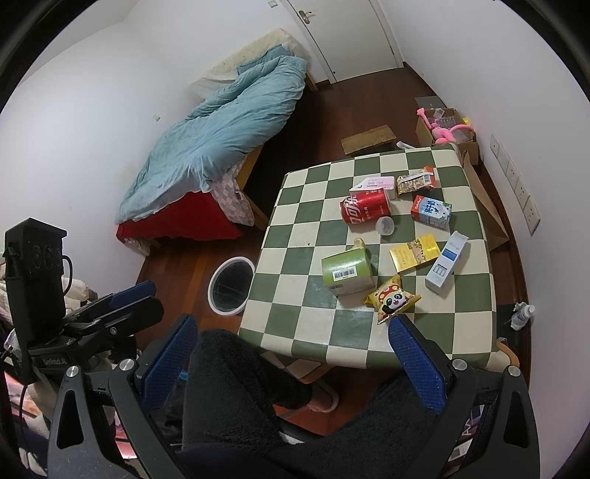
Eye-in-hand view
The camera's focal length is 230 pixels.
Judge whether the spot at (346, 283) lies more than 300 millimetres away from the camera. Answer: yes
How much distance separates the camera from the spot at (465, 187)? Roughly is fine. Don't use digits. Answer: four hundred twenty-one millimetres
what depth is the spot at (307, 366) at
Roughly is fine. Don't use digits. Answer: five hundred seventy millimetres
